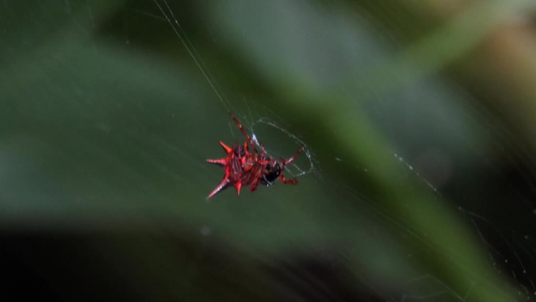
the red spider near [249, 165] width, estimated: 0.01m
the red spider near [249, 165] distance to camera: 0.07m
